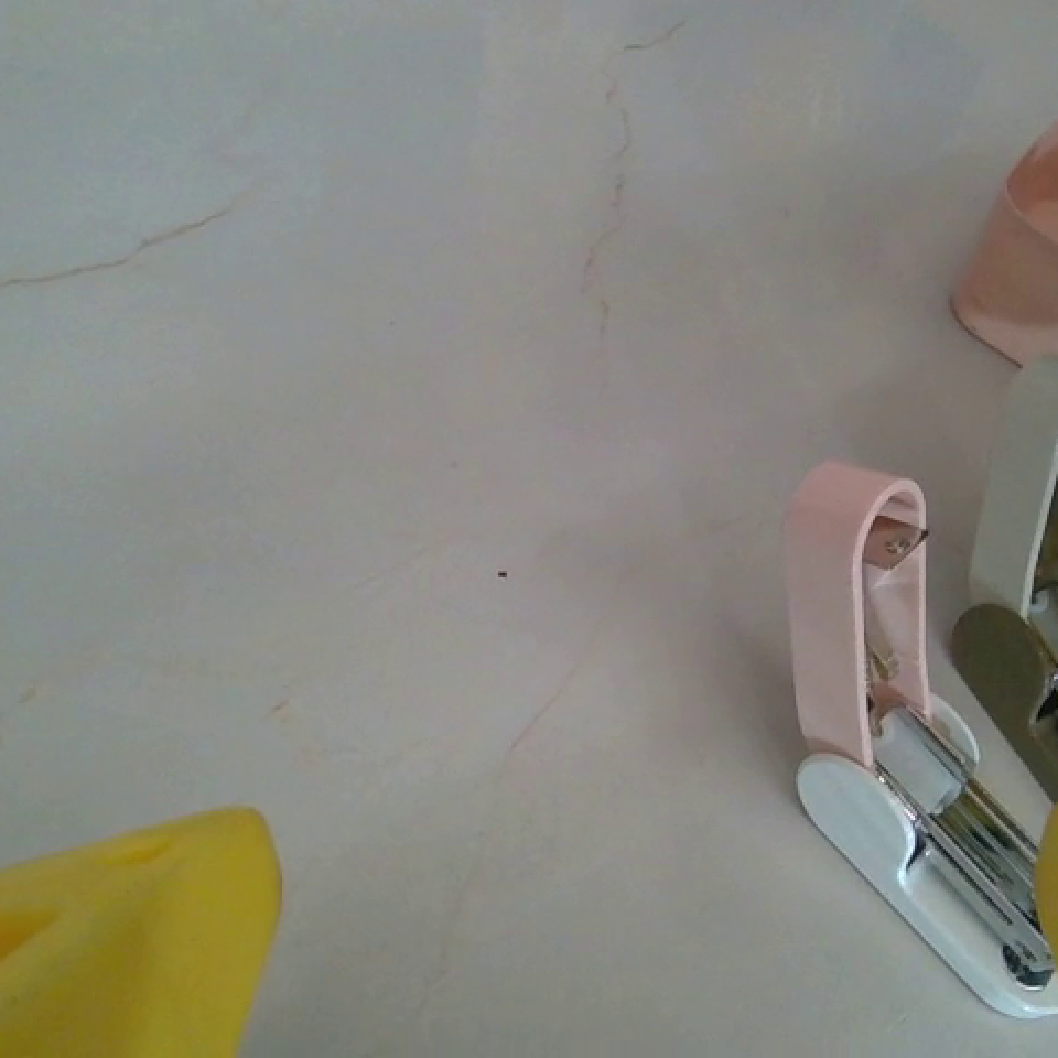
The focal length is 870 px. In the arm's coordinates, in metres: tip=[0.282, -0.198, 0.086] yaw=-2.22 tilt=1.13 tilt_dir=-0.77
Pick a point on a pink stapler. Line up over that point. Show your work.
Pink stapler: at (889, 787)
Going straight down, the gripper lands at: (552, 980)
Offset right in the image ≈ 0.057 m
Offset up in the image ≈ 0.031 m
Image right, in the arm's axes = (cos(yaw), sin(yaw)) = (cos(-2.22), sin(-2.22)) = (-0.605, -0.797)
Image up, in the arm's axes = (-sin(yaw), cos(yaw)) = (0.797, -0.605)
Move = offset right × image right + offset up × image up = 0.057 × (-0.605, -0.797) + 0.031 × (0.797, -0.605) = (-0.010, -0.064) m
Goal = tip + move = (0.282, -0.198) + (-0.010, -0.064) = (0.272, -0.262) m
Length of the move = √((-0.010)² + (-0.064)²) = 0.065 m
Lined up already (within 0.02 m)? 0.065 ≥ 0.02, so no
